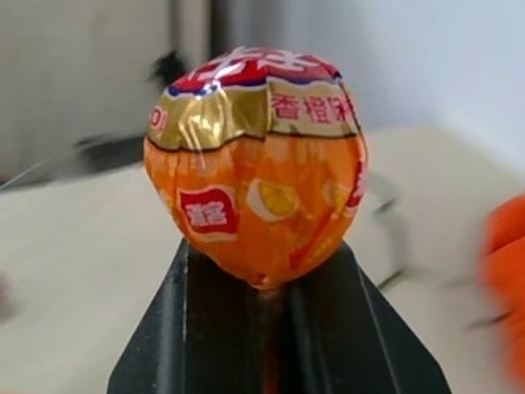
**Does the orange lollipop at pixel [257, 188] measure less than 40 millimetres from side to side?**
Yes

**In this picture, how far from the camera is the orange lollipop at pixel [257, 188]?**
Approx. 66 millimetres

